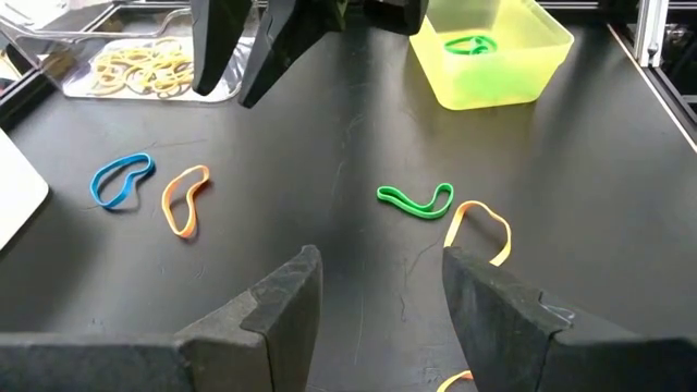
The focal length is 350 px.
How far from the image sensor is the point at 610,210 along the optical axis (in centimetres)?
28.4

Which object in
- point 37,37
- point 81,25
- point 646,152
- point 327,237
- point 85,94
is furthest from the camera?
point 81,25

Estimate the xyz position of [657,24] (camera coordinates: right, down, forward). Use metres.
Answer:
(0.359, -0.206, 0.411)

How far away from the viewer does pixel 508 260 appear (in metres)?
0.260

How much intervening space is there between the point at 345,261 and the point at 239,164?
0.148 metres

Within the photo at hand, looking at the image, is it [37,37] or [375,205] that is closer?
[375,205]

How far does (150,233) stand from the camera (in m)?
0.291

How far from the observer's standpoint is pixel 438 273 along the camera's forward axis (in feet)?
0.841

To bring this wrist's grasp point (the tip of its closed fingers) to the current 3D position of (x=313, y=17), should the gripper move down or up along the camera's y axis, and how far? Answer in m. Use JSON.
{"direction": "up", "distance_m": 0.125}

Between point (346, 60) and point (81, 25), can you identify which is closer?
point (346, 60)

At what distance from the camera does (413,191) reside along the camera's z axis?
30.6cm

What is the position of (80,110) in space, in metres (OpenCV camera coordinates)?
(-0.316, -0.104, 0.406)

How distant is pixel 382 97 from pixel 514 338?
354 mm

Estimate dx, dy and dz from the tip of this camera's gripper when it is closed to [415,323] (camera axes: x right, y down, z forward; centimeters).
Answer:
(3.2, 6.4, 12.5)

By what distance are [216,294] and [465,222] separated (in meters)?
0.198

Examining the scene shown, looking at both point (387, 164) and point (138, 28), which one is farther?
point (138, 28)

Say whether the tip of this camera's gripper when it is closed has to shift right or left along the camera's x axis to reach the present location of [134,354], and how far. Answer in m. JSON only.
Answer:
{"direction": "left", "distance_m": 0.032}

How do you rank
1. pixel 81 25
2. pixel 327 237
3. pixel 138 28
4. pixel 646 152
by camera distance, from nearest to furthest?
pixel 327 237
pixel 646 152
pixel 81 25
pixel 138 28

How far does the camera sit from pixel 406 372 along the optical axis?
0.216 m

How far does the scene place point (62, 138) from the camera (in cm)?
37.5

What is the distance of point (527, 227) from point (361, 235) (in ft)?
0.433

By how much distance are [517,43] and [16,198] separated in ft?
1.722

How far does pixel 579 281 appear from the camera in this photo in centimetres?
24.7

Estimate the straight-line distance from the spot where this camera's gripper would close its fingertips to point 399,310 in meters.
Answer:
0.145

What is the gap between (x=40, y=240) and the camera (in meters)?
0.292

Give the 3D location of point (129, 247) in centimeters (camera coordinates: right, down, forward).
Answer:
(-18.0, 3.9, 28.3)

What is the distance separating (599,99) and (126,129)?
511 millimetres
